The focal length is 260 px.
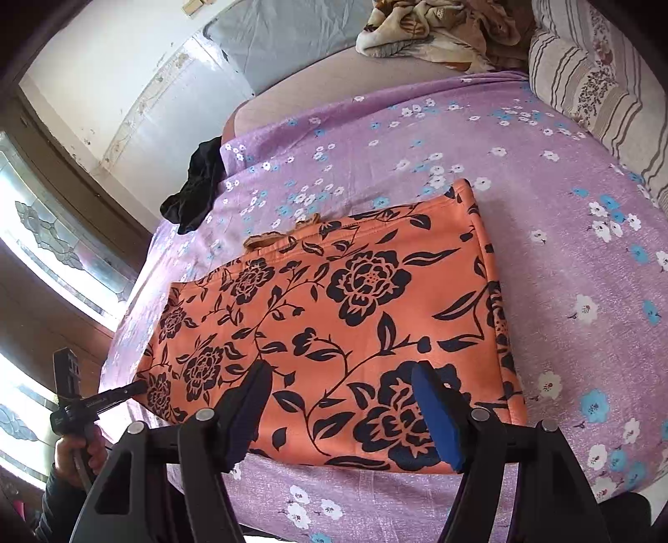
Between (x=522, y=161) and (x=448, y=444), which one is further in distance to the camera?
(x=522, y=161)

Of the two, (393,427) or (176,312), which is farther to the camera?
(176,312)

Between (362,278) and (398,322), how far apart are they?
59 mm

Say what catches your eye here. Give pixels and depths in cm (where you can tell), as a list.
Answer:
- window (62, 250)
- garment (355, 301): 22.0 cm

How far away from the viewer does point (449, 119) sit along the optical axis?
360 millimetres

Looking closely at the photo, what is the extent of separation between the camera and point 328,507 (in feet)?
0.50

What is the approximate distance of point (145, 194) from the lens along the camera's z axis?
1067 mm

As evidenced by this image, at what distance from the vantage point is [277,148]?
56.6 centimetres

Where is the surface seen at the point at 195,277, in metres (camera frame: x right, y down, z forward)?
(-0.295, -0.034, 0.471)

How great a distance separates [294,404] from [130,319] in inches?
28.68

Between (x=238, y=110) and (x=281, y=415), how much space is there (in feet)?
2.69

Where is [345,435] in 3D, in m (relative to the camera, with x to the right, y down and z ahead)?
(0.005, 0.093, 0.149)

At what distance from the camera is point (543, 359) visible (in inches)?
5.16

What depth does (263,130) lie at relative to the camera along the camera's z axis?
1.735ft

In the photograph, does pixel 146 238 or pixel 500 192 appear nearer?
pixel 500 192

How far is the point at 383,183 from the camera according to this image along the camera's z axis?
1.092 ft

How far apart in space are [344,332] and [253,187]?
1.702 feet

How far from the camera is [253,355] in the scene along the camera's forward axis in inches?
9.30
